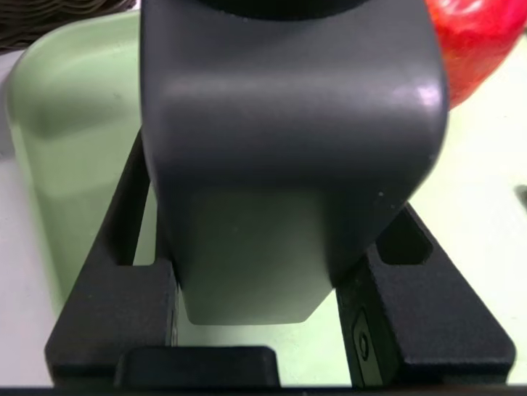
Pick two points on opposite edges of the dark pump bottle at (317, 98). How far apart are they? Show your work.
Physical span ≈ 3.5 cm
Edge pixels: (141, 98), (447, 98)
Apparent span = 447 - 141 = 306 px
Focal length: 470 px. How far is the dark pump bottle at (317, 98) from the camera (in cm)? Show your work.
Depth = focal length · physical span / apparent span = 470 · 3.5 / 306 = 5.4 cm
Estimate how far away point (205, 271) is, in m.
0.084
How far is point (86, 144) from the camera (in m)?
0.166
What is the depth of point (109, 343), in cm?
6.8
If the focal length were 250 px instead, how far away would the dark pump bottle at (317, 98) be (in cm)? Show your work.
Depth = focal length · physical span / apparent span = 250 · 3.5 / 306 = 2.9 cm
